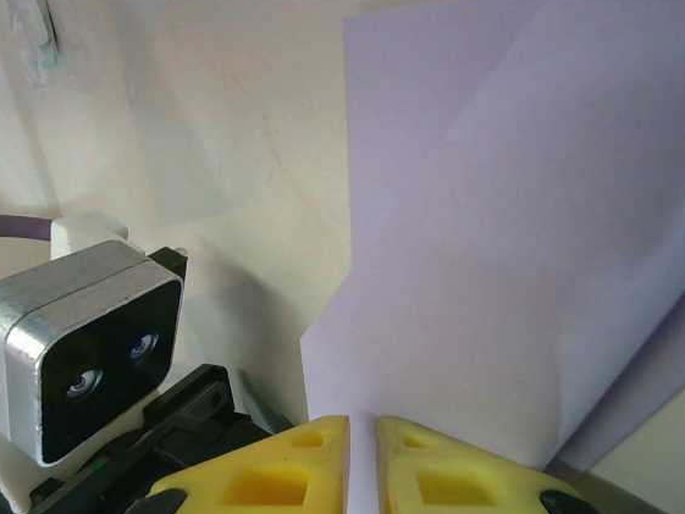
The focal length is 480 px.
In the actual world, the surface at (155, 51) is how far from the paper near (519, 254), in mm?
163 millimetres
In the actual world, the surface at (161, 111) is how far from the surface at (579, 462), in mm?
185 millimetres
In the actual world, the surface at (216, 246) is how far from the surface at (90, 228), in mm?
48 millimetres
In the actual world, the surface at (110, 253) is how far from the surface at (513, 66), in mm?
105 millimetres
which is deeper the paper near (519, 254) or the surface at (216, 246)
the surface at (216, 246)
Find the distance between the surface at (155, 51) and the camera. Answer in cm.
17.9 centimetres
